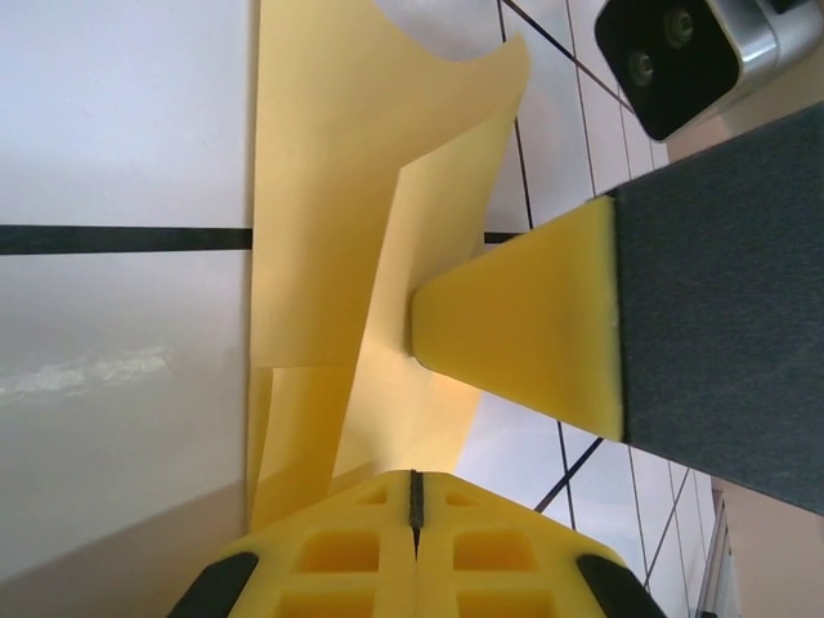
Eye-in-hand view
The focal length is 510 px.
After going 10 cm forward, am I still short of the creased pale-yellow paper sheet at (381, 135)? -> No
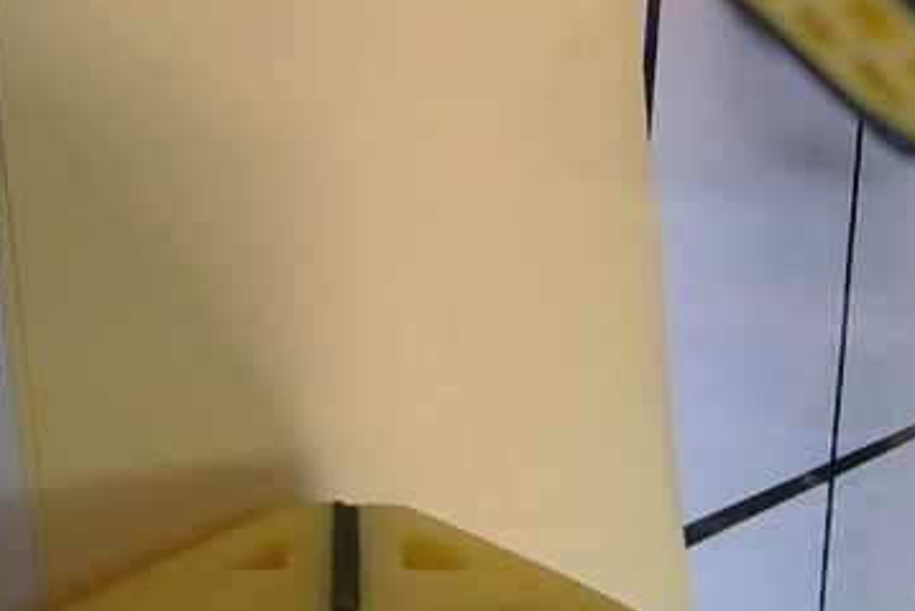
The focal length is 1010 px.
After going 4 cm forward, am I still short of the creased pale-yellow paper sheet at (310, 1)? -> No
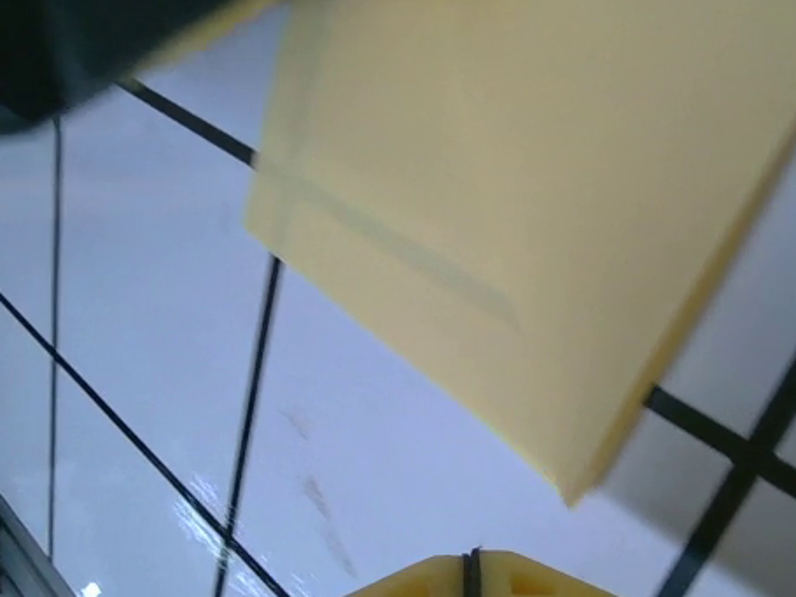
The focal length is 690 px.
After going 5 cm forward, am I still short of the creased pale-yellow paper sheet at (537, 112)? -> No
